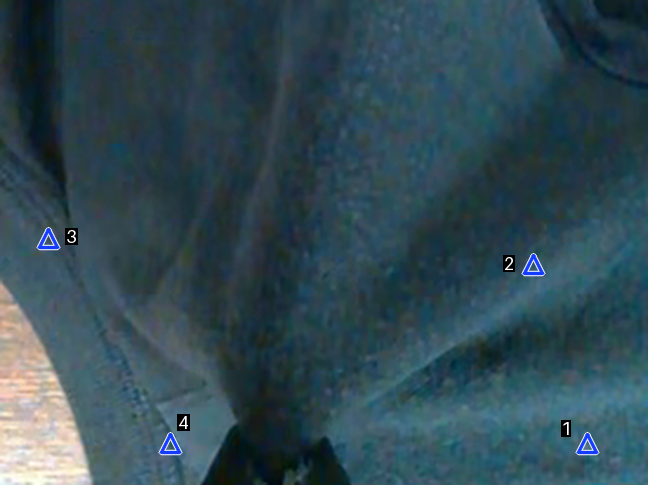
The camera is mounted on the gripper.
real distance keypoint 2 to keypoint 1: 1.9 in
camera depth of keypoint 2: 6.2 in
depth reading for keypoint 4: 7.2 in
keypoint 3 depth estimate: 6.8 in
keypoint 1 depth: 6.9 in
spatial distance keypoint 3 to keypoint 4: 2.2 in
